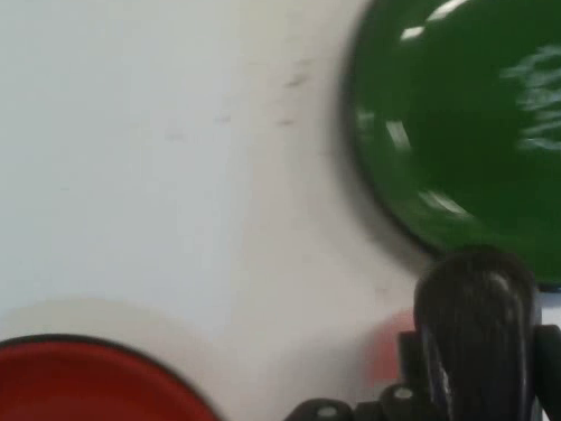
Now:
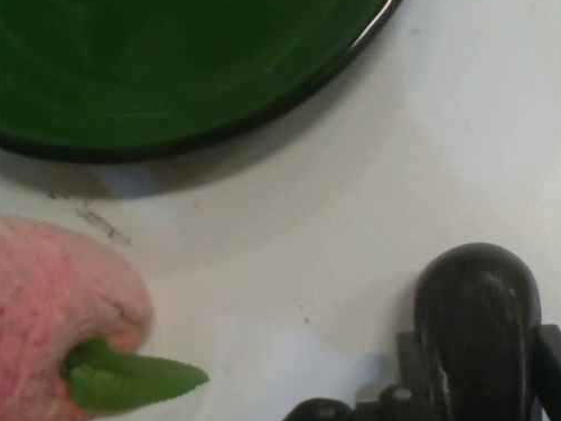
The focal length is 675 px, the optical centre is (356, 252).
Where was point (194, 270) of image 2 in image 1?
hidden
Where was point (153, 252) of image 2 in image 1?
hidden
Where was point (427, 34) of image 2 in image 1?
out of view
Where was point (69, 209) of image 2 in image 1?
hidden
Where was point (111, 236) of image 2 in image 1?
hidden
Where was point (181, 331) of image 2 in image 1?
hidden
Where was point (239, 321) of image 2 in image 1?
out of view
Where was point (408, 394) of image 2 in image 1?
on the gripper
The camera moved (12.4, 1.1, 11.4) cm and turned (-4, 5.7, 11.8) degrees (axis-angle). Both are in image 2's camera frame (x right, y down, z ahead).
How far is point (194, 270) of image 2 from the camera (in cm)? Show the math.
In image 1: hidden, so can't triangulate
Depth by eye: about 24.2 cm
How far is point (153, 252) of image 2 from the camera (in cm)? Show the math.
In image 1: hidden, so can't triangulate
Depth by eye: about 24.3 cm
